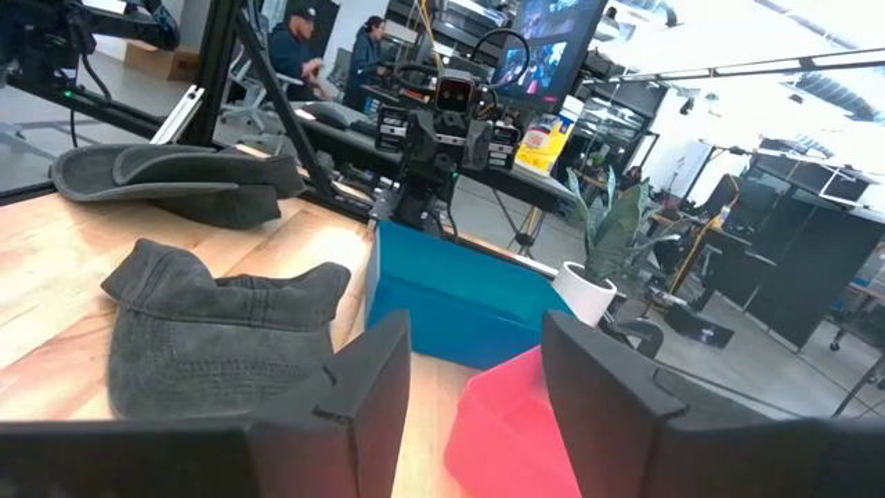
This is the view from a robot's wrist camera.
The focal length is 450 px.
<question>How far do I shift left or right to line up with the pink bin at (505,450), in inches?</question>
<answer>right: 1.4 inches</answer>
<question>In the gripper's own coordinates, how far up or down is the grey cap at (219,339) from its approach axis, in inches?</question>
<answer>down: 4.3 inches</answer>
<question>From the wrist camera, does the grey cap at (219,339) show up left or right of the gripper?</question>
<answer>left</answer>
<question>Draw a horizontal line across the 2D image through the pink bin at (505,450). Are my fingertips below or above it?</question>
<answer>above</answer>
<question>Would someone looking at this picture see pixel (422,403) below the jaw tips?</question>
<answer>yes</answer>
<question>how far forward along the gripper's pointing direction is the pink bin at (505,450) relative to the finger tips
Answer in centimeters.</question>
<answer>13.9 centimeters</answer>
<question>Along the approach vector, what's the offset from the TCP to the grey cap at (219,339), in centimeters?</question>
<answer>16.9 centimeters</answer>
